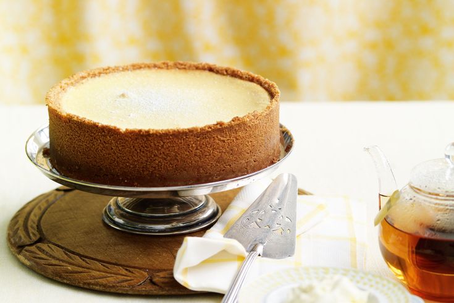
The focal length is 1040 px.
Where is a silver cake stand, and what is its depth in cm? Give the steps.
Pixel: (153, 199)
Opposite edges: (29, 158), (270, 173)
Apparent size = √((270 - 29)² + (173 - 158)²) = 241 px
Physical size ≈ 25.0 cm
Distance = focal length × physical size / apparent size = 1040 × 25.0 / 241 = 107.9 cm
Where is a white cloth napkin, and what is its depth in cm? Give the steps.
Pixel: (311, 246)
Opposite edges: (175, 263), (364, 224)
Apparent size = √((364 - 175)² + (263 - 224)²) = 193 px
Physical size ≈ 18.6 cm
Distance = focal length × physical size / apparent size = 1040 × 18.6 / 193 = 100.2 cm
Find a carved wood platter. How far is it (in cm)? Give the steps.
Pixel: (94, 246)
Opposite edges: (9, 226), (194, 292)
Apparent size = √((194 - 9)² + (292 - 226)²) = 196 px
Physical size ≈ 19.3 cm
Distance = focal length × physical size / apparent size = 1040 × 19.3 / 196 = 102.4 cm
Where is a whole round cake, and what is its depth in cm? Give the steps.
Pixel: (162, 125)
Opposite edges: (49, 127), (277, 121)
Apparent size = √((277 - 49)² + (127 - 121)²) = 228 px
Physical size ≈ 22.8 cm
Distance = focal length × physical size / apparent size = 1040 × 22.8 / 228 = 104.0 cm
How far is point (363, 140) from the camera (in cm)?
134.7
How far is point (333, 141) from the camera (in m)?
1.348
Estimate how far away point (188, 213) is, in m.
1.083
